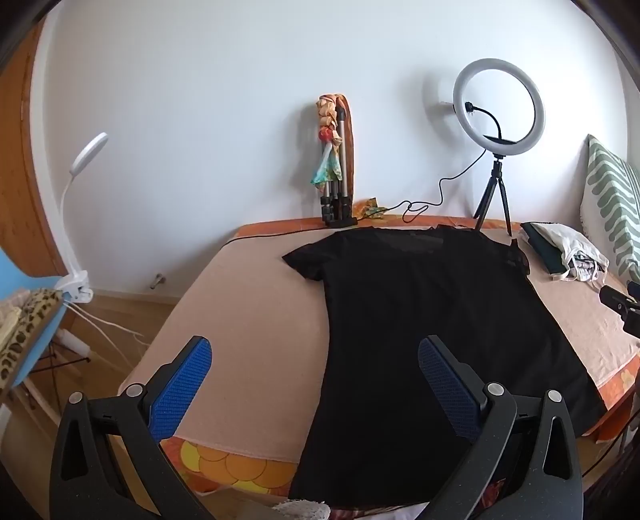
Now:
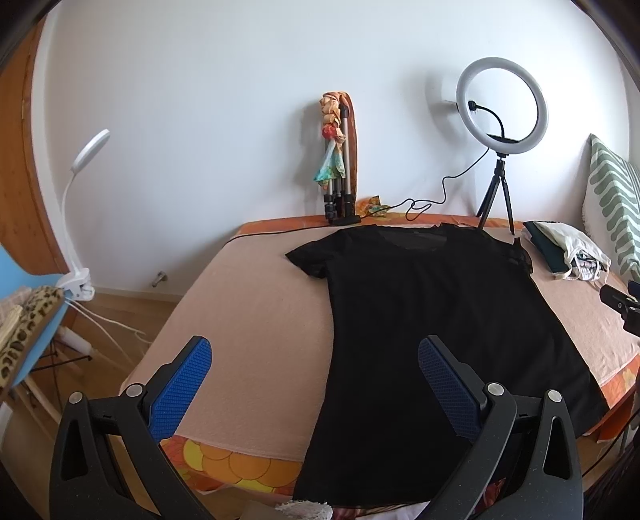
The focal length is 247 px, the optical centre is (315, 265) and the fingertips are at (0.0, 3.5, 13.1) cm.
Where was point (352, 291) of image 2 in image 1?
[347, 293]
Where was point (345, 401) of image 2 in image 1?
[340, 402]
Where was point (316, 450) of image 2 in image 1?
[312, 451]
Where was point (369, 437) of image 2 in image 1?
[363, 439]
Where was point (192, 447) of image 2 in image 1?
[189, 448]
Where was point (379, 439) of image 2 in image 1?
[373, 441]
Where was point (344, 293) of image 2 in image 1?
[340, 296]
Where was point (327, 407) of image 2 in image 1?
[323, 408]
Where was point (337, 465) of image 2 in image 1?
[332, 467]
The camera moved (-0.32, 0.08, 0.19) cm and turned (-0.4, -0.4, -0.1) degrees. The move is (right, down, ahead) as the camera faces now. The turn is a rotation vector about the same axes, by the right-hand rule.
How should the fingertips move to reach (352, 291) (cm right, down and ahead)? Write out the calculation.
Same point in image 1: (347, 293)
Lens distortion: small
Corrected for the turn = (347, 293) rotated by (0.4, 0.4, 0.1) degrees = (349, 291)
Parallax in x = 349 - 352 = -3 px, too small to triangulate
Depth by eye ≈ 39.1 cm
Right of the camera = (x - centre x) · depth / focal length = (352 - 315) · 39.1 / 247 = 5.9 cm
Down from the camera = (y - centre y) · depth / focal length = (291 - 265) · 39.1 / 247 = 4.1 cm
From the fingertips = (right, down, depth) - fingertips = (5.9, 4.1, 39.1) - (0.0, 3.5, 13.1) = (5.9, 0.6, 26.0) cm
If I closed now, would that point be between the fingertips? no
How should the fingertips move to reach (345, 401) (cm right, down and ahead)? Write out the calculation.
Same point in image 1: (340, 402)
Lens distortion: too large to triangulate
Depth by eye ≈ 23.4 cm
Right of the camera ≈ 3.2 cm
Down from the camera ≈ 14.6 cm
From the fingertips = (right, down, depth) - fingertips = (3.2, 14.6, 23.4) - (0.0, 3.5, 13.1) = (3.2, 11.1, 10.3) cm
If I closed now, would that point be between the fingertips? no
